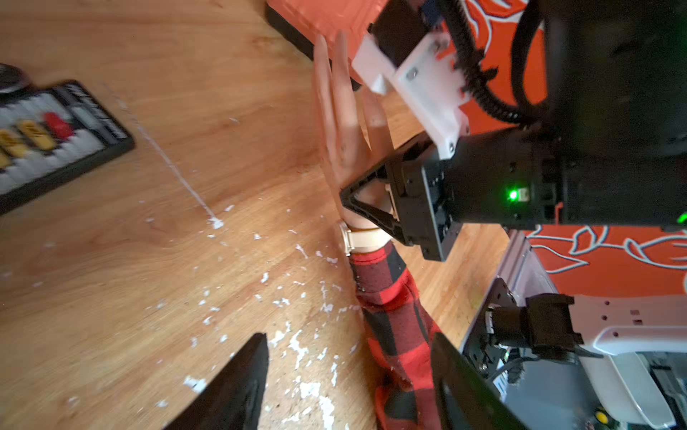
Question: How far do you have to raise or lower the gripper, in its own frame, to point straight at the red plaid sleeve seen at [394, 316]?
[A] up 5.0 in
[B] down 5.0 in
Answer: [B]

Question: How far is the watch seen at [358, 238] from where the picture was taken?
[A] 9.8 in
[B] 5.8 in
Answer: [A]

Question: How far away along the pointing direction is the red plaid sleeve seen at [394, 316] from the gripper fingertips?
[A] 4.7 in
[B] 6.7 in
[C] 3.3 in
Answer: [A]

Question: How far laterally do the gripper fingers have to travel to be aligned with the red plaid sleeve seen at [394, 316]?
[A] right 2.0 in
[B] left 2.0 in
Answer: [A]

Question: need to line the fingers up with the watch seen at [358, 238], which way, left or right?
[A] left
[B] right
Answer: [B]

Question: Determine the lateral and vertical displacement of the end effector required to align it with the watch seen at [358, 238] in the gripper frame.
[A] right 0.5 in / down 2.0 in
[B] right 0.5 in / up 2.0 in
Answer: [A]

